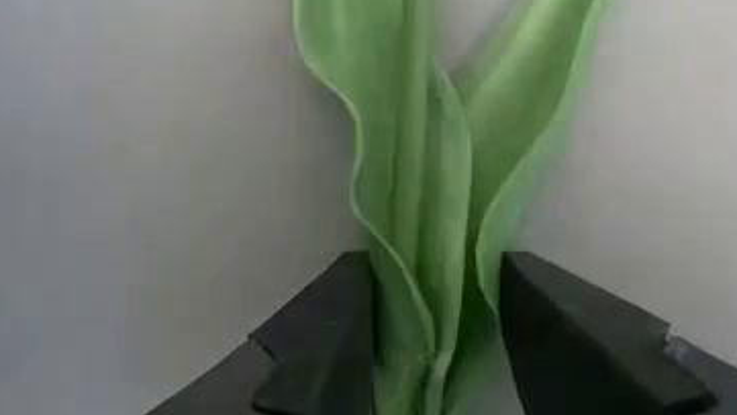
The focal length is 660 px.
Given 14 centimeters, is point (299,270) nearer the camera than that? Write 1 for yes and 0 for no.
1
